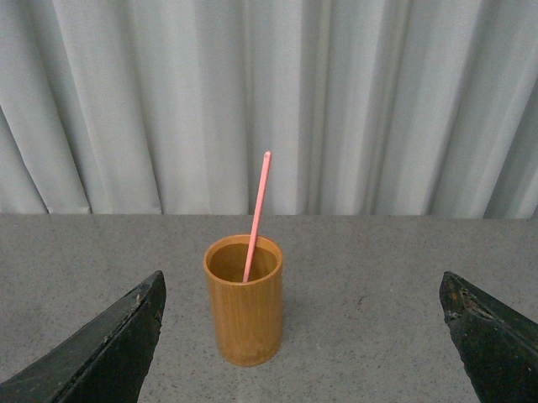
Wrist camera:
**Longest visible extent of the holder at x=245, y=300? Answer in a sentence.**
It comes to about 5.8 in.

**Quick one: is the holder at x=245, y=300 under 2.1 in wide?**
no

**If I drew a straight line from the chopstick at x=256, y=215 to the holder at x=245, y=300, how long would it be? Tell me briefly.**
approx 3.7 in

